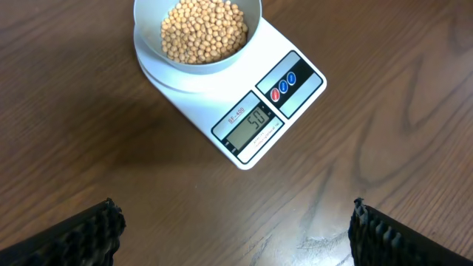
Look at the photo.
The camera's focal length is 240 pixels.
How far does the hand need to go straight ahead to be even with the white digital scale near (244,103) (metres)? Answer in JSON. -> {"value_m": 0.189}
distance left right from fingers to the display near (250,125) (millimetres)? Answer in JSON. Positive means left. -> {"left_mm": -13}
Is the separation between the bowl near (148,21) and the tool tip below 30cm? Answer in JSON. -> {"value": true}
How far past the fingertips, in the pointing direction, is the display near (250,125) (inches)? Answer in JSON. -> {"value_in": 6.9}
